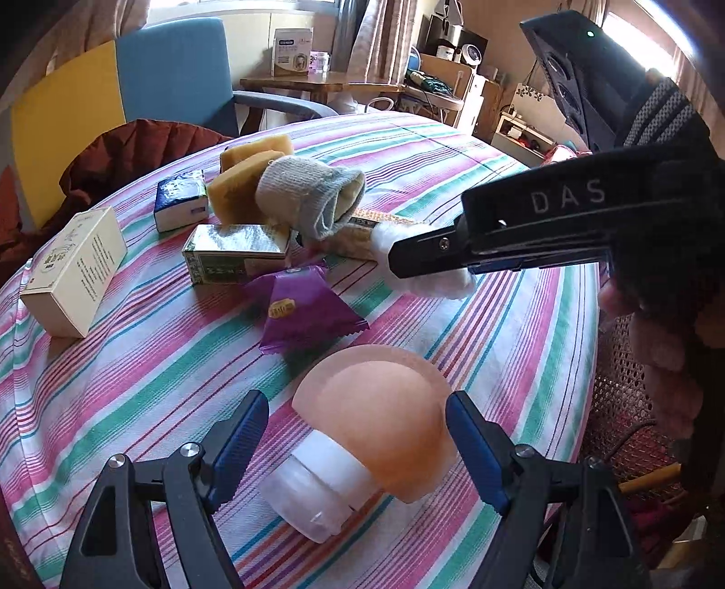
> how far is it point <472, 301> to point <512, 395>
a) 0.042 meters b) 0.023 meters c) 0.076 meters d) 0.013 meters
c
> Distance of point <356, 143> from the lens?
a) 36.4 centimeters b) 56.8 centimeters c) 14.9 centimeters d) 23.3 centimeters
a
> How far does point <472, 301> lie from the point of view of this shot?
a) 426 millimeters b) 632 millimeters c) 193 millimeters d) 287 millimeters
c
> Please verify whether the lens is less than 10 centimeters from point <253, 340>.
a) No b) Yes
a
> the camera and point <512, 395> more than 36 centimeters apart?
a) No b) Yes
a
